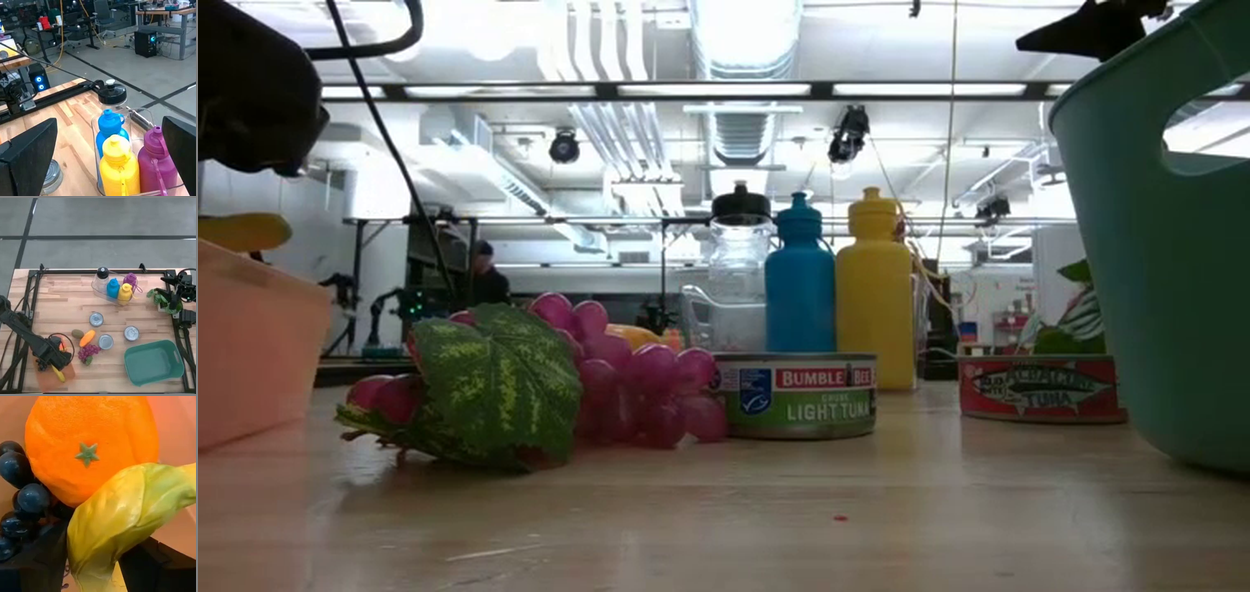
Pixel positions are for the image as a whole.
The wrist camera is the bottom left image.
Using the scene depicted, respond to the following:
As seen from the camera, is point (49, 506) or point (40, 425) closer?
point (40, 425)

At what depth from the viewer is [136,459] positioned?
0.276ft

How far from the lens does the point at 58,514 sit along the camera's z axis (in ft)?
0.360

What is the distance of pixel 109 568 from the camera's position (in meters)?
0.082

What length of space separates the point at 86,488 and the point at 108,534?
0.026 meters

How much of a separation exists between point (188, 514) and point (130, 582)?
0.102 meters

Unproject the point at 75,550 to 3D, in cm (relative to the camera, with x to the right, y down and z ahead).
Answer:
(-1.0, 2.6, 7.9)

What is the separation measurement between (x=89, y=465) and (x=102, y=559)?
0.042m

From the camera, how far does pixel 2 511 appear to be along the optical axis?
0.143 metres

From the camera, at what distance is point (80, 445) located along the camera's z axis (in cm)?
7.8

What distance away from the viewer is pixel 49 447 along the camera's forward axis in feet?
0.257

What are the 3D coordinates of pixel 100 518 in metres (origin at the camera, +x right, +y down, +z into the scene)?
(0.001, 0.010, 0.070)

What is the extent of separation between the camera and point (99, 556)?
0.074 meters

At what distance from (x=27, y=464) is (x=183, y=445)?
11.3cm

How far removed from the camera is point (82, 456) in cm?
8.0

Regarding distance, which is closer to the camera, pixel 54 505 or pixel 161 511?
pixel 161 511
